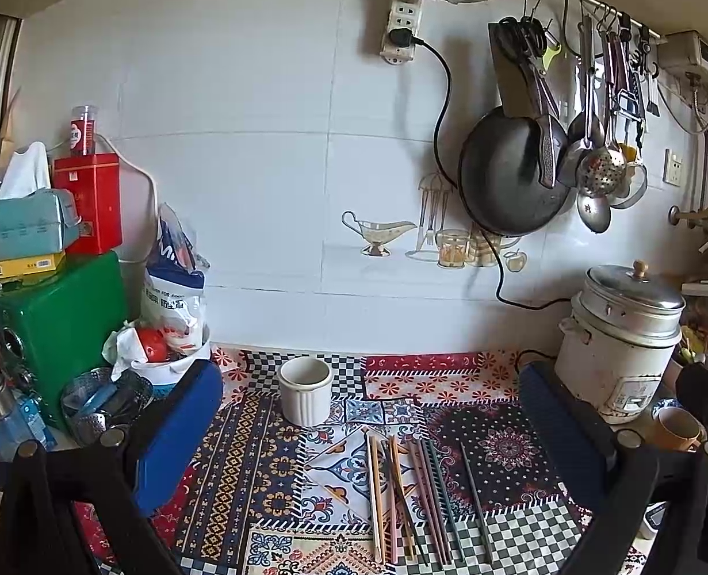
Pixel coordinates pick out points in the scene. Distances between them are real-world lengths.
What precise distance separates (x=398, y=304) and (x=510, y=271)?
24.1 cm

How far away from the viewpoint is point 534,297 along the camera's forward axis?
694 millimetres

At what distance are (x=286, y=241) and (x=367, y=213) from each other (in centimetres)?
15.7

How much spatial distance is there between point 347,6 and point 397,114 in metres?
0.229

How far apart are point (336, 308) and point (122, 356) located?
415 millimetres

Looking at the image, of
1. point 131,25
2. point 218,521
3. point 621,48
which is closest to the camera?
point 218,521

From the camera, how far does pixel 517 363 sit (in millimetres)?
734

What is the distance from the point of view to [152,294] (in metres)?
0.545

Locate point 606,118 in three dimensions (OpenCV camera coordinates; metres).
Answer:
(0.457, -0.299, 0.464)

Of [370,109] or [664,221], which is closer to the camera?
[370,109]

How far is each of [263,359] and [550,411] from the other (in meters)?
0.681

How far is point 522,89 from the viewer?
0.464 metres

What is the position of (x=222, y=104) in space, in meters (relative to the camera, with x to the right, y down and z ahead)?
(-0.242, -0.323, 0.544)

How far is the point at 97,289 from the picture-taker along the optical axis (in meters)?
0.527

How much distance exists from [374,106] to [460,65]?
7.11 inches

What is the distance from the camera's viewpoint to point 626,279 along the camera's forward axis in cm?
51.9

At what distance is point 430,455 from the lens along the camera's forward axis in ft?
1.698

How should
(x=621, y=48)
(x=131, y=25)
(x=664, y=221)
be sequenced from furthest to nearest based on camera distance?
(x=664, y=221)
(x=131, y=25)
(x=621, y=48)

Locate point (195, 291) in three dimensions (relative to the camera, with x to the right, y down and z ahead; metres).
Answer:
(-0.267, 0.010, 0.553)

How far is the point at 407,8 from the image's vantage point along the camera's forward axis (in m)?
0.454

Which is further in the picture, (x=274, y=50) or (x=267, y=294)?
(x=267, y=294)

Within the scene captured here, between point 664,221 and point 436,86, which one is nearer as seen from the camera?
point 436,86

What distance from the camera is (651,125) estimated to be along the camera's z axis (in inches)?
21.41
